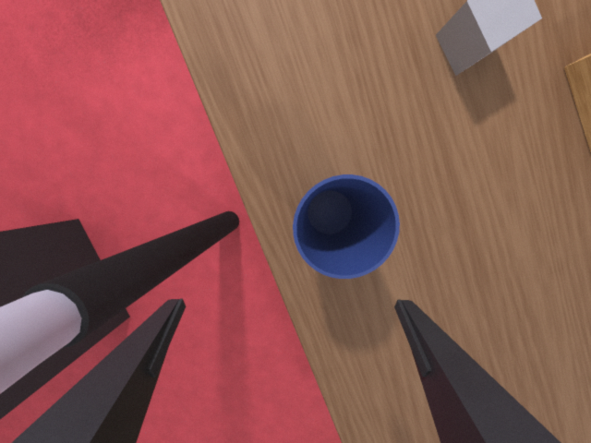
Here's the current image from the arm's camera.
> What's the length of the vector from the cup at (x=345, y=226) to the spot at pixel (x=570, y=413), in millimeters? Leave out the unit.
419
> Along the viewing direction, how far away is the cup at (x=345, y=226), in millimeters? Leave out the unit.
288
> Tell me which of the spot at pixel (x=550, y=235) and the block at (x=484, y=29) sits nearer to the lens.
block at (x=484, y=29)
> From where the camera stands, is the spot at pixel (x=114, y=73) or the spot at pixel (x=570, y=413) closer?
spot at pixel (x=570, y=413)
